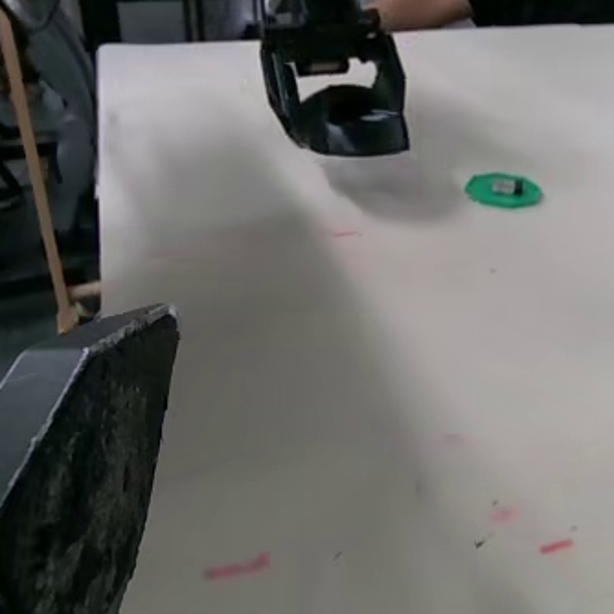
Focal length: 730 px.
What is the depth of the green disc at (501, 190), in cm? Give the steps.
True size ≈ 4.9 cm
Endpoints: (466, 190), (541, 190)
Apparent size = 541 - 466 = 75 px
Depth = focal length * true size / apparent size = 730 * 4.9 / 75 = 47.7 cm
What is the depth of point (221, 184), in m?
0.470
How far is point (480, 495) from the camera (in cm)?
24.4
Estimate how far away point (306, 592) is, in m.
0.212
